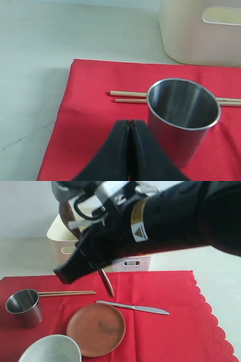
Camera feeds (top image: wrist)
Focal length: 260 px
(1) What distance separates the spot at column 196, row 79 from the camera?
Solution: 40.6cm
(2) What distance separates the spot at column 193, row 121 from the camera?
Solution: 30.8cm
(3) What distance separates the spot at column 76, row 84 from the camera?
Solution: 37.8cm
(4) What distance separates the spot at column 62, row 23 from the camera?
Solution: 56.3cm
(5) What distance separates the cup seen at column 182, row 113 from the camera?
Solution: 31.5cm
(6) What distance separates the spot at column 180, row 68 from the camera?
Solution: 42.1cm
